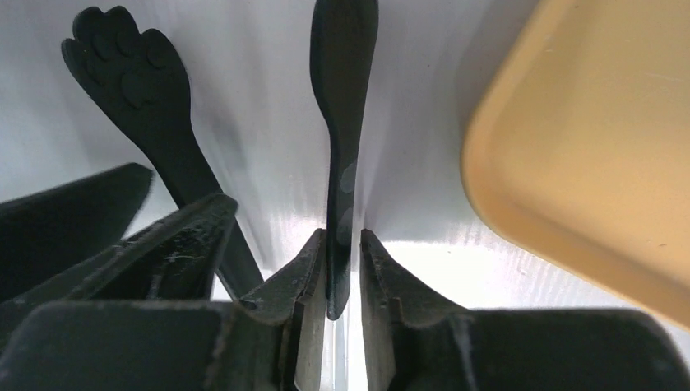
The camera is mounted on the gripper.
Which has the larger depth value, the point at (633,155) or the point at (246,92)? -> point at (246,92)
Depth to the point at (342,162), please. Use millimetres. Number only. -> 121
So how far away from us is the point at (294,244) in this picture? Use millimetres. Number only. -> 167
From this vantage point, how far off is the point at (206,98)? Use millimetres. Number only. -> 144
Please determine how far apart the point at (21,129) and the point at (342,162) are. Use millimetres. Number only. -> 173
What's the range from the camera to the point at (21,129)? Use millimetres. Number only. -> 178
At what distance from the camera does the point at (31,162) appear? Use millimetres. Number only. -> 186
